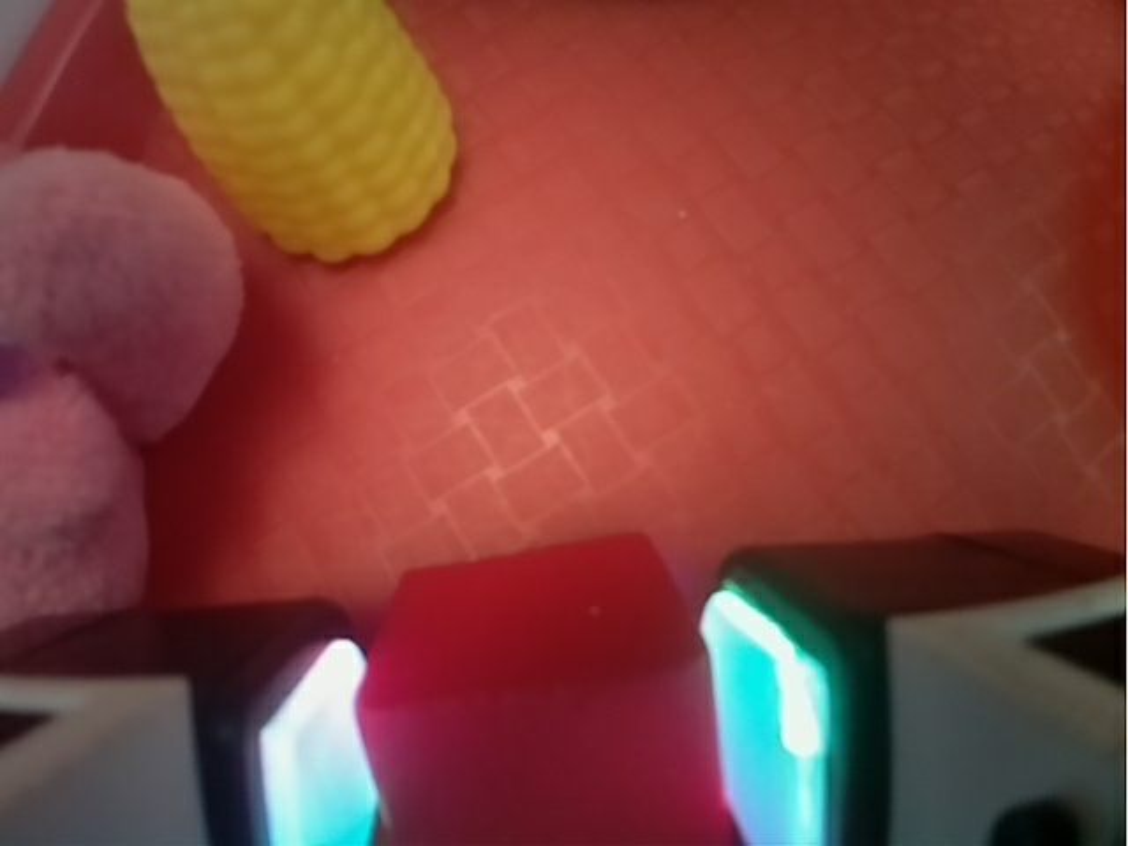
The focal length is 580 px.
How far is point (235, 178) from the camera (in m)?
0.065
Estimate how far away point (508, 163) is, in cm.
8.3
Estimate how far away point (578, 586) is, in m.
0.061
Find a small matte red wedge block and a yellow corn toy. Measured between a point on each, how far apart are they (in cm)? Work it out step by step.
Small matte red wedge block: at (529, 705), depth ≈ 4.5 cm
Yellow corn toy: at (300, 115), depth ≈ 5.8 cm
Gap in the image plane ≈ 5.9 cm
Depth gap = 5.8 - 4.5 = 1.3 cm
Straight-line distance = sqrt(gap in the image plane^2 + depth gap^2) = sqrt(5.9^2 + 1.3^2) = 6.0 cm
